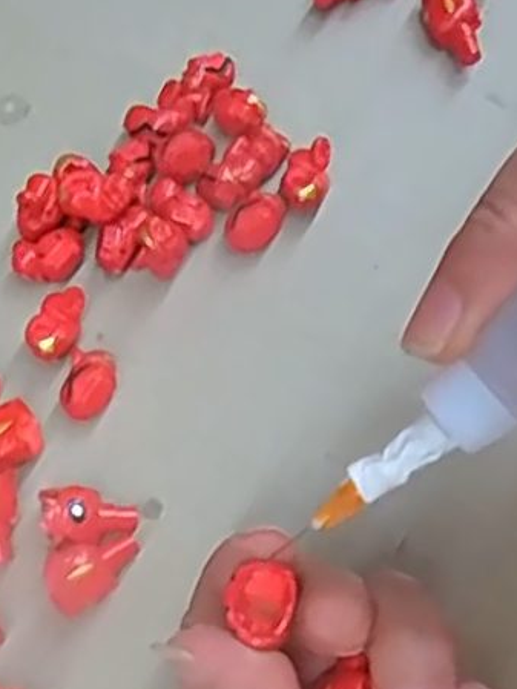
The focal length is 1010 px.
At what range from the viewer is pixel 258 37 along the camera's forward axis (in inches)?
13.01

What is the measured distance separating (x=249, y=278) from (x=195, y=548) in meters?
0.084

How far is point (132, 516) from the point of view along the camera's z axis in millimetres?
267

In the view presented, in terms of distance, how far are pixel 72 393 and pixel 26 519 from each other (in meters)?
0.036

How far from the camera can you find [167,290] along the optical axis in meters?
0.301

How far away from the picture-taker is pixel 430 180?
1.050ft

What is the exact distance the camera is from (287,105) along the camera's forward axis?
12.72 inches

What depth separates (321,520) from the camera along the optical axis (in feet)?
0.639

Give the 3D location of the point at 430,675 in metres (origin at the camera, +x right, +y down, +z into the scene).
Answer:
(0.035, 0.068, 0.205)

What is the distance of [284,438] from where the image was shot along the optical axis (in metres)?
0.293

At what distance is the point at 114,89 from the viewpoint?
12.51 inches

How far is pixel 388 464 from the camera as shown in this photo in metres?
0.190

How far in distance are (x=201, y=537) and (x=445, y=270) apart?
125 millimetres

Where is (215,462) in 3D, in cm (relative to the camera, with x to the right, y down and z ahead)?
(-1.2, 3.4, 28.5)

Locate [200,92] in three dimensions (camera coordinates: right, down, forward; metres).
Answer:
(-0.018, -0.076, 0.312)
